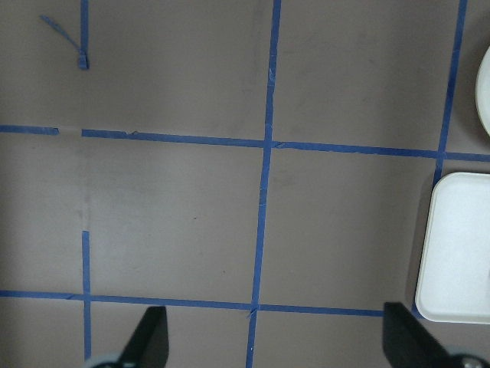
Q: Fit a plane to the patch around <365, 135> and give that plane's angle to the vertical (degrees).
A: approximately 90°
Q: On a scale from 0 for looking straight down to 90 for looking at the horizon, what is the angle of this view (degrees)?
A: approximately 10°
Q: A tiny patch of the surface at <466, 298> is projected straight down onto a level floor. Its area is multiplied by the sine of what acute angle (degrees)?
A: approximately 90°
